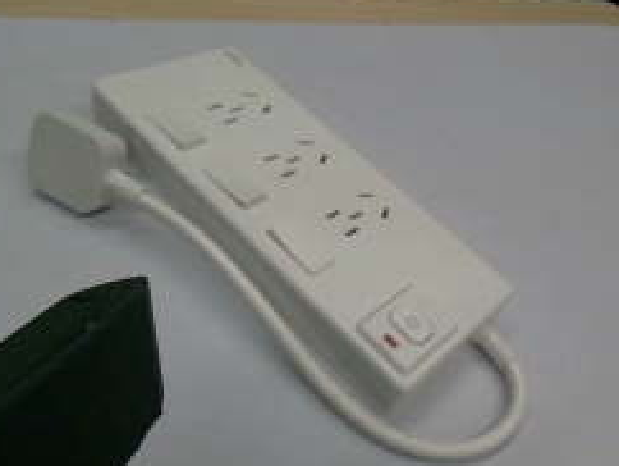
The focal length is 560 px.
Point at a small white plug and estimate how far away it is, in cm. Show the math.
Position in the image: (75, 152)
Endpoints: (29, 141), (108, 178)
Apparent size = √((108 - 29)² + (178 - 141)²) = 87 px
Real size ≈ 3.8 cm
Distance from the camera = focal length · real size / apparent size = 560 · 3.8 / 87 = 24.5 cm
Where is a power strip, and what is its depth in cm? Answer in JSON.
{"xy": [377, 285], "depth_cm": 24.0}
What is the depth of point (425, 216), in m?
0.28
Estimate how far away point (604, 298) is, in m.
0.31
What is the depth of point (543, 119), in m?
0.41
